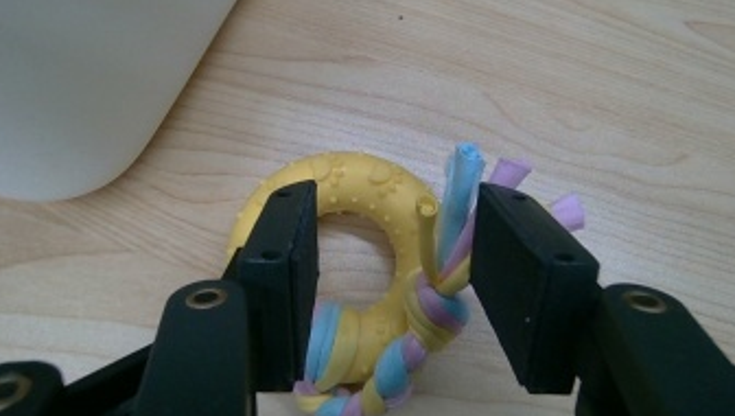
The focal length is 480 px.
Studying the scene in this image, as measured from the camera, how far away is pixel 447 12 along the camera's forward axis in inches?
7.46

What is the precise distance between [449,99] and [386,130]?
0.089 ft

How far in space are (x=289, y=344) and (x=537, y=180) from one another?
11.9 cm

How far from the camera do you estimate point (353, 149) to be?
0.551 feet

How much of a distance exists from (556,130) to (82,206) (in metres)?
0.169

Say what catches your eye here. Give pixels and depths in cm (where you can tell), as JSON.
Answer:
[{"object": "yellow ring toy", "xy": [359, 178]}, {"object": "white bin", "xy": [36, 51], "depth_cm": 9.7}]

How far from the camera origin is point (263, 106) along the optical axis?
17.2 cm

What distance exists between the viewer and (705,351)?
6.2 cm

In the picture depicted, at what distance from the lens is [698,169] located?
0.570ft

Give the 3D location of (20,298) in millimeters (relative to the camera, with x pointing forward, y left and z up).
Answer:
(146, 109, -29)

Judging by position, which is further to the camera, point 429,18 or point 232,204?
point 429,18

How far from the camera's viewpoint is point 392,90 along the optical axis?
17.7 cm

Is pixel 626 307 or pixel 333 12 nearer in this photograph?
pixel 626 307

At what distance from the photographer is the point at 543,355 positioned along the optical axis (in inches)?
3.15

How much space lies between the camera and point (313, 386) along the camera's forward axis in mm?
126

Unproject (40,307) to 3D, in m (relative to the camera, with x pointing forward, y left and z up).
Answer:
(0.146, 0.103, -0.031)

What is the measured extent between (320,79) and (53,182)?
0.094 metres

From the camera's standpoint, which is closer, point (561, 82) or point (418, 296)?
point (418, 296)
